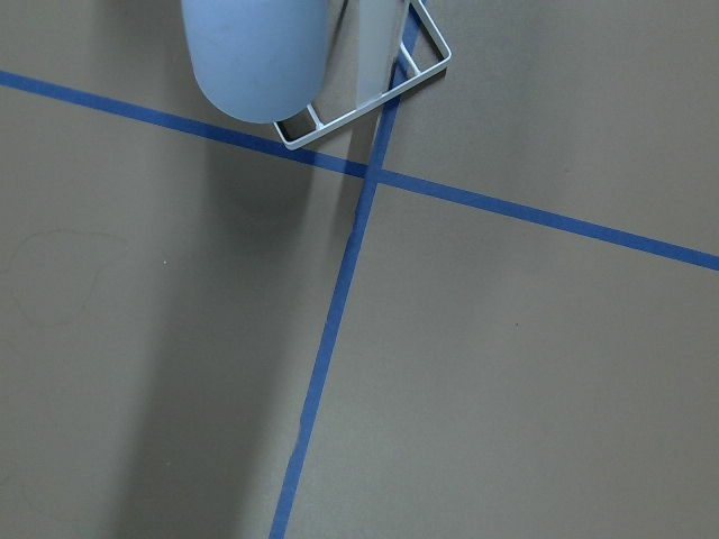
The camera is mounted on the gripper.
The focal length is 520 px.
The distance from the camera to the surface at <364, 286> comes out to 36.5 centimetres.
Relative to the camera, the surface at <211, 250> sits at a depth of 36.4 centimetres.
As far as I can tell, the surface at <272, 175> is 36.7 centimetres from the camera.
